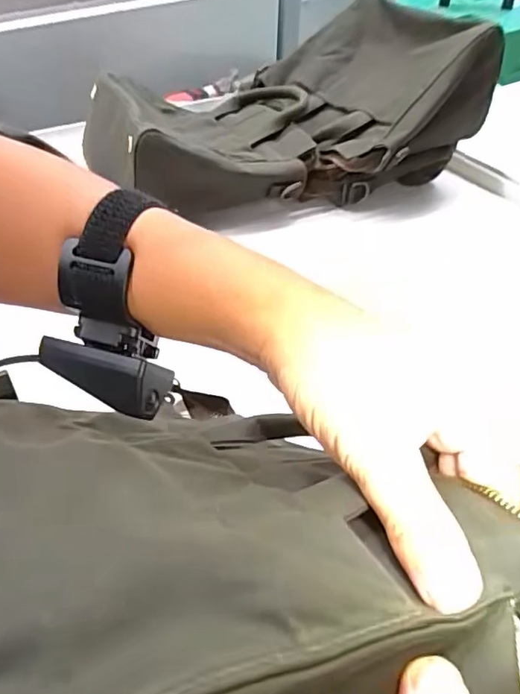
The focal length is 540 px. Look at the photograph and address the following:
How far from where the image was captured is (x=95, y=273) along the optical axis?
0.242 meters

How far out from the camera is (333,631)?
148mm

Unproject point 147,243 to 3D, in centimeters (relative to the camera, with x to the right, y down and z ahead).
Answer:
(-5.3, -4.5, 24.2)

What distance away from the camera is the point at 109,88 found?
634mm

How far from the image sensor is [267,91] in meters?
0.718

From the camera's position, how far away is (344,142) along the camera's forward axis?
642 mm

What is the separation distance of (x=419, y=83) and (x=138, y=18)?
2.333ft

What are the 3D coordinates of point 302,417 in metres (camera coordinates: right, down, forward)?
(0.014, 0.030, 0.218)

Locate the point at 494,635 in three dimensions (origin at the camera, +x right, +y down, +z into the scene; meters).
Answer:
(0.070, 0.090, 0.170)

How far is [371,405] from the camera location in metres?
0.214

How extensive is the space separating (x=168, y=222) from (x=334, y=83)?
1.888ft

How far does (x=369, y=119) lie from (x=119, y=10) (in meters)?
0.719

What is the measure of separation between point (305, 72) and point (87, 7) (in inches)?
22.39

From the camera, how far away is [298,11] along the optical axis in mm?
1308

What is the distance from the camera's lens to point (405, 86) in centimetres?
64.5

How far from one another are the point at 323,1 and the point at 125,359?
1305mm

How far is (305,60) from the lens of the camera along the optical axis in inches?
30.03
